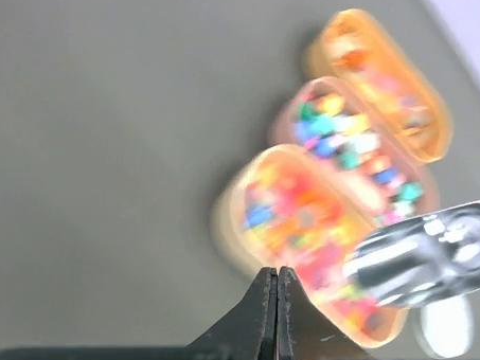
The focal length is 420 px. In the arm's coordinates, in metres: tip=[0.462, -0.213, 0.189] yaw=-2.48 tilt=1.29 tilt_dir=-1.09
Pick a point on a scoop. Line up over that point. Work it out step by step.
Scoop: pixel (444, 254)
Where the gripper would land: (147, 325)
Error right in the image ≈ 0.154 m
Error up in the image ≈ 0.043 m
Image right, in the arm's axes = (cos(yaw), sin(yaw)) = (cos(-2.48), sin(-2.48)) = (-0.789, -0.614)
Image up, in the arm's axes = (-sin(yaw), cos(yaw)) = (0.614, -0.789)
Move = error right * image right + error up * image up = 0.154 * (-0.789, -0.614) + 0.043 * (0.614, -0.789) = (-0.095, -0.128) m
Goal = tip + move = (0.462, -0.213) + (-0.095, -0.128) = (0.367, -0.341) m
Distance to move = sqrt((-0.095)^2 + (-0.128)^2) = 0.159 m
Lined up before the move (within 0.02 m)? 0.159 >= 0.02, so no
